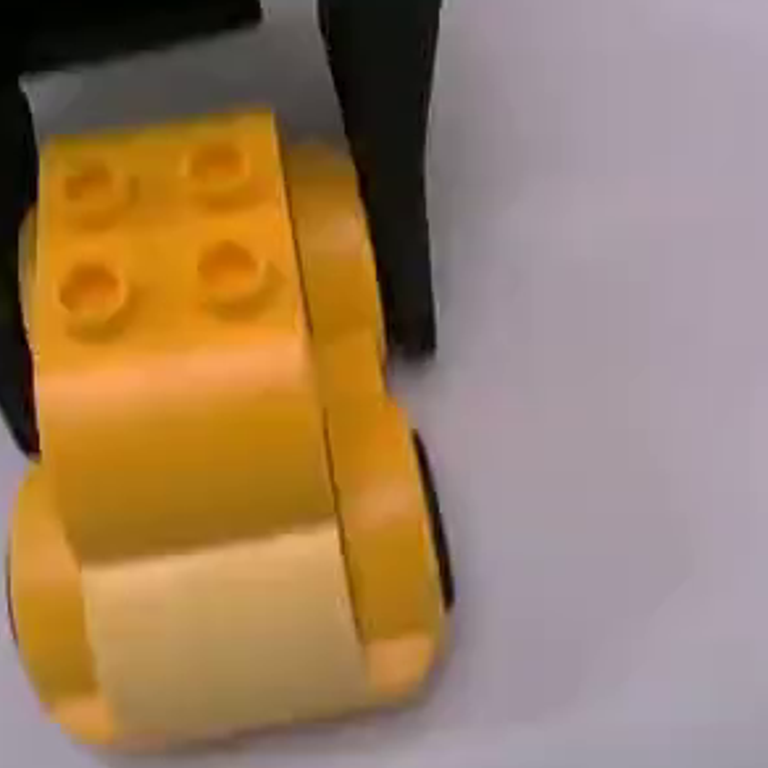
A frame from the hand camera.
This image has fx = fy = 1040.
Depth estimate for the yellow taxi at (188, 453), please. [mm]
~123 mm
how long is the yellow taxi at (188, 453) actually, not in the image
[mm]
~84 mm
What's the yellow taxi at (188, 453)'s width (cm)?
~4.8 cm
